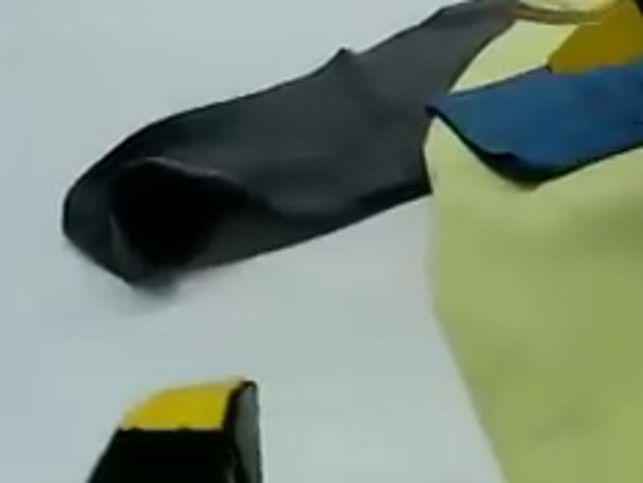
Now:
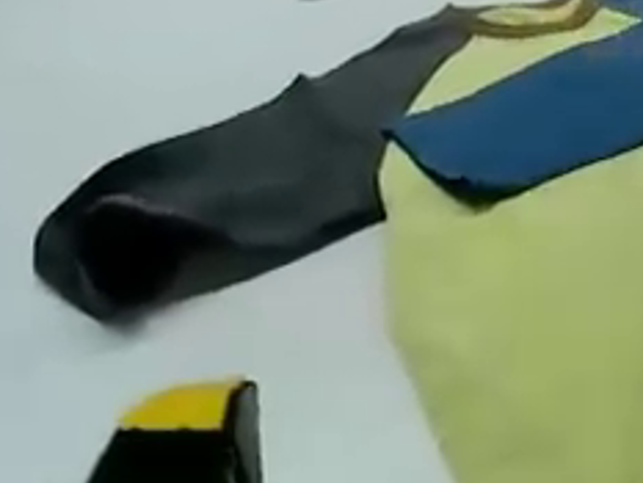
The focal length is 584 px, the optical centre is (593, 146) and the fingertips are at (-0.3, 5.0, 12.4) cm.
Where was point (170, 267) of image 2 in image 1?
[205, 232]
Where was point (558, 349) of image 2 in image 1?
[603, 328]
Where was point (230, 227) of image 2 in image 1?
[269, 194]
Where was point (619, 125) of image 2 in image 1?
out of view
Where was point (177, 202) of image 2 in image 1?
[217, 166]
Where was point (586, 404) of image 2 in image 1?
[629, 383]
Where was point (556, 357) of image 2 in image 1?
[601, 336]
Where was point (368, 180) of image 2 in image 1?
[413, 154]
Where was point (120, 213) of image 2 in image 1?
[158, 172]
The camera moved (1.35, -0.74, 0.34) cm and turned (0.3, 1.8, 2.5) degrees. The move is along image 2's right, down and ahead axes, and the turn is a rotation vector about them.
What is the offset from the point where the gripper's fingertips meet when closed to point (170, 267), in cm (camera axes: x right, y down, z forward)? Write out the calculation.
In image 1: (205, 232)
Lens distortion: too large to triangulate
Estimated depth ≈ 21.7 cm
Right of the camera ≈ -19.9 cm
Down from the camera ≈ 5.7 cm
Offset = (right, down, depth) − fingertips = (-19.9, 5.7, 21.7) − (-0.3, 5.0, 12.4) = (-19.6, 0.7, 9.3) cm
Is that point where the fingertips would close? no
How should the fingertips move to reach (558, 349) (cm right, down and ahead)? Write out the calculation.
In image 1: (603, 328)
Lens distortion: small
Without the rotation = (603, 328) rotated by (-0.3, -1.8, -2.5) degrees = (593, 331)
Parallax in x = 593 − 558 = 35 px
Pixels from centre = 593 − 593 = 0 px
Depth = (focal length × move right − pixels from centre × move ahead) / parallax = (584 × 1.35 − 0 × 0.34) / 35 = (788.4 − 0) / 35 = 788.4 / 35 = 22.5 cm
Right of the camera ≈ -1.4 cm
Down from the camera ≈ 8.2 cm
Offset = (right, down, depth) − fingertips = (-1.4, 8.2, 22.5) − (-0.3, 5.0, 12.4) = (-1.1, 3.2, 10.1) cm
Is that point where the fingertips would close? no
